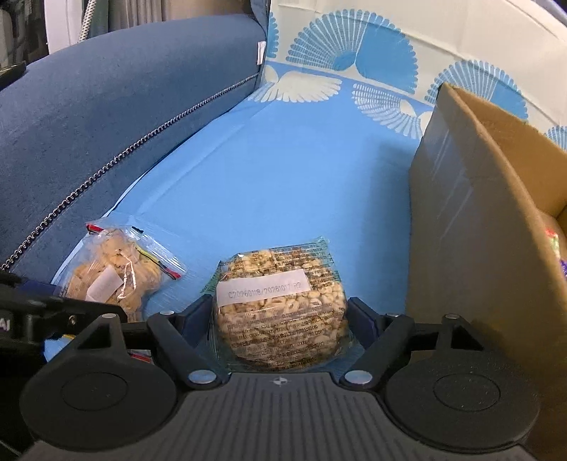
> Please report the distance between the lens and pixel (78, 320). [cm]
About 9 centimeters.
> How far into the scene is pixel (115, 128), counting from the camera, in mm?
About 214 millimeters.
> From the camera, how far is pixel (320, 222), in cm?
About 24 centimeters.
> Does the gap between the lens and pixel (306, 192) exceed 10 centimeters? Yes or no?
Yes.
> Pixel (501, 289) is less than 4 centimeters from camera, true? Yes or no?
No.
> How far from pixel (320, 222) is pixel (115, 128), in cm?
About 23 centimeters.
